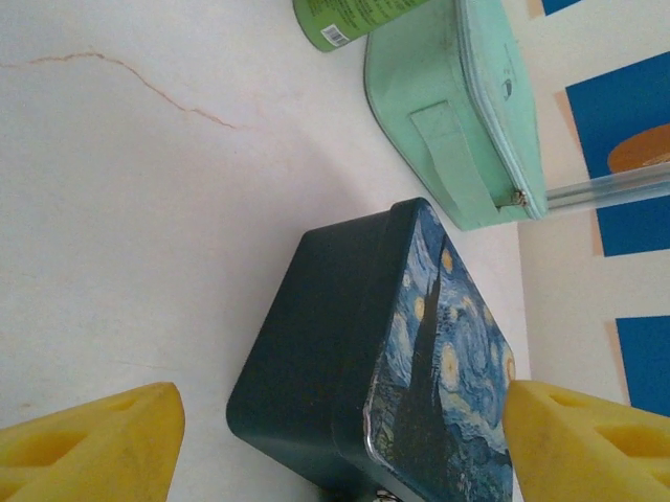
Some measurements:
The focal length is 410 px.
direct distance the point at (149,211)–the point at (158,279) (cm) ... 3
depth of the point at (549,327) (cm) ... 72
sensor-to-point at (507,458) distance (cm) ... 25
